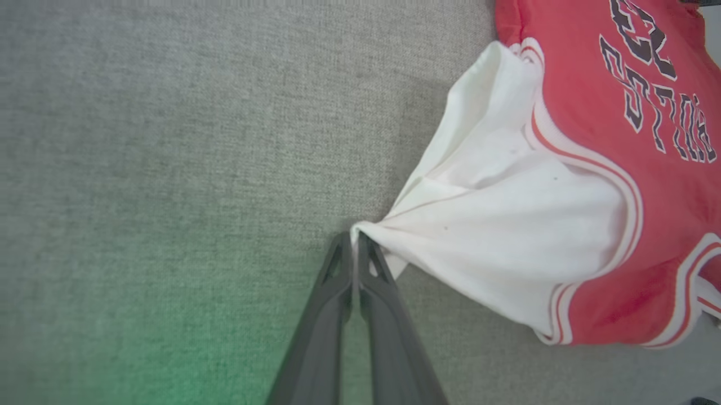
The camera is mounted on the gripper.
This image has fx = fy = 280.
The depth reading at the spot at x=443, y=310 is 11.8 cm.
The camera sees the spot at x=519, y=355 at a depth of 12.6 cm.
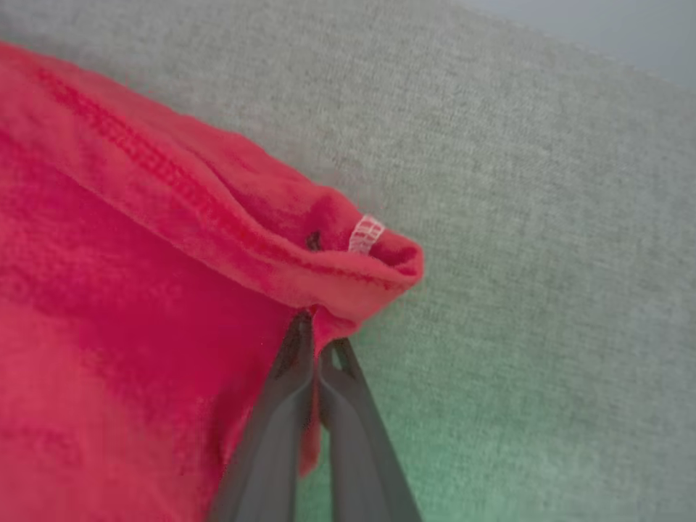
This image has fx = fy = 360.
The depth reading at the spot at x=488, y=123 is 13.5 cm.
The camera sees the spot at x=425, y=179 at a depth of 12.8 cm.
